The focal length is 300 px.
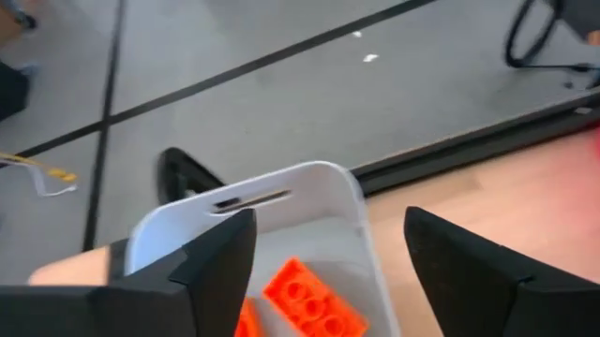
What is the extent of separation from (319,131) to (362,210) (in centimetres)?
104.3

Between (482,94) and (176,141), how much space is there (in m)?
1.261

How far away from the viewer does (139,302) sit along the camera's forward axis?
0.147 ft

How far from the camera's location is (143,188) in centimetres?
134.3

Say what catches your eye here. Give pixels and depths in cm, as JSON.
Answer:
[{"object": "orange brick", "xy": [309, 300], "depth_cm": 18.9}]

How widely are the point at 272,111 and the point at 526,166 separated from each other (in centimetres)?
116.8

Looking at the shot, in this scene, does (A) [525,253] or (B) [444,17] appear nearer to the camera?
(A) [525,253]

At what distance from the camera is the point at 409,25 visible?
4.199 feet

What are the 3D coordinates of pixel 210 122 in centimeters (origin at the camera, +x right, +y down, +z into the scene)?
(-42.3, -22.7, 139.7)

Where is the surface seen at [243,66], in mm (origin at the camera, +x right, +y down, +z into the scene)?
(-291, -514, 1489)

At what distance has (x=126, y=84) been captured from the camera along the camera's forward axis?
1.701 metres

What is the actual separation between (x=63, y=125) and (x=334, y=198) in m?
2.057

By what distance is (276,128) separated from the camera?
1.272 m

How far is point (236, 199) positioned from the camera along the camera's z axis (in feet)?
0.638

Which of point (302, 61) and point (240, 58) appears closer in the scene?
point (302, 61)

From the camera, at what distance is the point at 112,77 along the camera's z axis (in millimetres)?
1770

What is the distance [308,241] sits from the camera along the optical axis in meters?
0.235

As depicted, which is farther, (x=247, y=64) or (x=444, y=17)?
(x=247, y=64)
